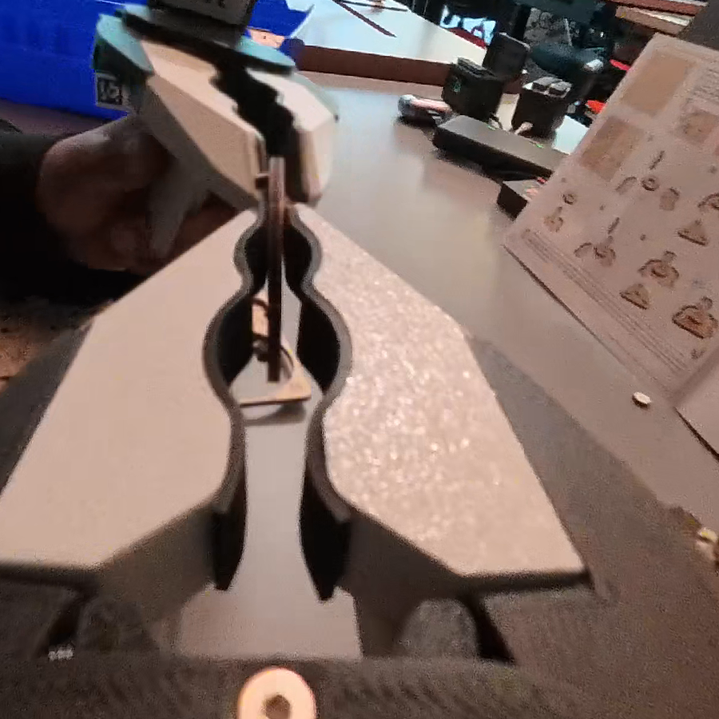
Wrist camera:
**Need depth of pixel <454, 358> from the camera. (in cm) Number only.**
9.4

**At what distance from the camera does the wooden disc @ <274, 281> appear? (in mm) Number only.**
131

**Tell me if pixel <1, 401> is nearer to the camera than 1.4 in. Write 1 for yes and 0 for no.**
0

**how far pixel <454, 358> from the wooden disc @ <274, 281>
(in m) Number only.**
0.051

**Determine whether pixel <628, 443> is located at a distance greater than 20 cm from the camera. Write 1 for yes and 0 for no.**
1

